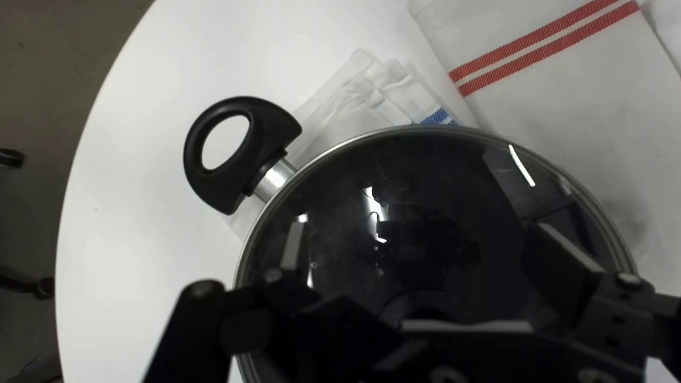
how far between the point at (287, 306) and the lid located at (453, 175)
Estimated: 16.4 cm.

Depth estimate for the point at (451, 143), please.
The point at (451, 143) sits about 23.7 cm away.

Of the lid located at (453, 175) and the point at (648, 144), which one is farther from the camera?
the point at (648, 144)

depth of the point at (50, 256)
136.4 cm.

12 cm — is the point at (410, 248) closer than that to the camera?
no

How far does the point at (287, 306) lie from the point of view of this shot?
10.2 cm.

